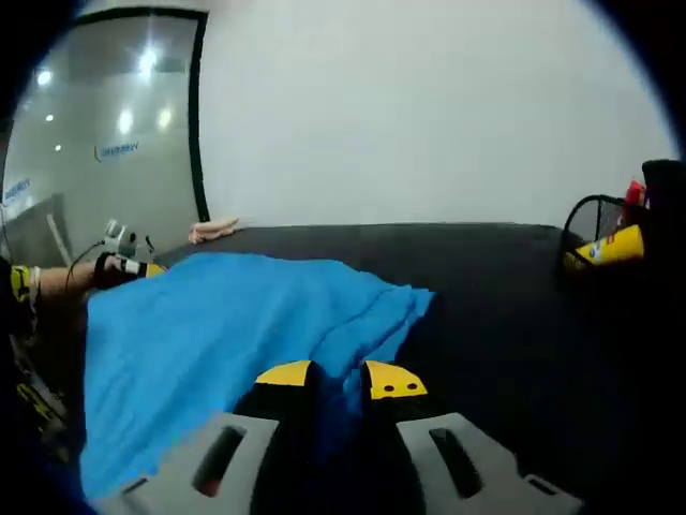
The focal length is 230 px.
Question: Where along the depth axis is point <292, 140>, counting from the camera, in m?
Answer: I'd say 0.622 m.

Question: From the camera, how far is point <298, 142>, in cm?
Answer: That's 61.3 cm.

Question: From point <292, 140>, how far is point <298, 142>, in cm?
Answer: I get 2.9 cm.

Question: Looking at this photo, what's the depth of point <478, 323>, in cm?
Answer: I'd say 14.1 cm.

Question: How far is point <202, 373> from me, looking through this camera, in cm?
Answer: Roughly 10.6 cm from the viewpoint.

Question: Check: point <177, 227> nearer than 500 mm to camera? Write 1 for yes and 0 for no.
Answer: 0

